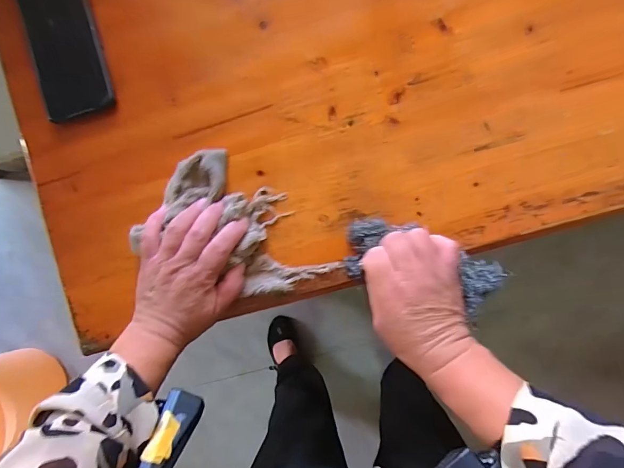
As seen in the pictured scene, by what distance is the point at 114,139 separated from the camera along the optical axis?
1.403 feet

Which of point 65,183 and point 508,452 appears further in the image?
point 65,183

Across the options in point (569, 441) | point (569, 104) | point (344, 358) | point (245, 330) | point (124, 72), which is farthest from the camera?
point (245, 330)

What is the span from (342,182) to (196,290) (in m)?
0.181

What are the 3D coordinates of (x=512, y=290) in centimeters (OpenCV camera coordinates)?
(52.9, 15.1, 103.0)

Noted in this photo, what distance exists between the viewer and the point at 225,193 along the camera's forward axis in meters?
0.414

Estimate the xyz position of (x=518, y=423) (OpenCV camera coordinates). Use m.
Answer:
(0.144, 0.133, 0.269)

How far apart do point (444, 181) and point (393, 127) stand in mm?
75

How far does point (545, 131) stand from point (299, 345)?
840 millimetres

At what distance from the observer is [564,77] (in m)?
0.385

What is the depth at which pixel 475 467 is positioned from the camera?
276 mm

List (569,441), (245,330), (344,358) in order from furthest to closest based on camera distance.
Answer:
(245,330)
(344,358)
(569,441)

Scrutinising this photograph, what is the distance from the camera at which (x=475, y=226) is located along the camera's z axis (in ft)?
1.284

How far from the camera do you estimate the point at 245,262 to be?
406 mm

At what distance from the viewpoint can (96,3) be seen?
1.400 feet

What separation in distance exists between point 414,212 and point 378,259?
0.263ft

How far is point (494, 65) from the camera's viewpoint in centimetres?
39.2

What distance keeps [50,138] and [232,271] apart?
0.260m

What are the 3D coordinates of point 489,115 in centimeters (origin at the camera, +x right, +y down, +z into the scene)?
(17.4, -11.6, 39.1)

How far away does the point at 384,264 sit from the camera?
1.123ft

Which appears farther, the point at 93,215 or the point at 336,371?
the point at 336,371

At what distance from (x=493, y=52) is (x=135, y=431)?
471 mm
